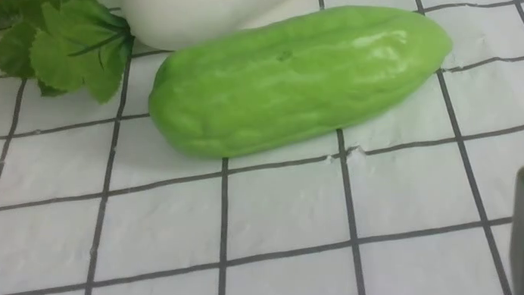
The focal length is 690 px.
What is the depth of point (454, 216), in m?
0.254
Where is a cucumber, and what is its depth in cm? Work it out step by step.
Location: (295, 78)
Edges: (151, 115), (451, 40)
Span in the image = √((451 - 151)² + (115 - 40)²) = 309 px
Physical span ≈ 12.7 cm
Depth = focal length × physical span / span in the image = 690 × 12.7 / 309 = 28.4 cm
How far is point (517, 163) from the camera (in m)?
0.268
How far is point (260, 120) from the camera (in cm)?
26.1
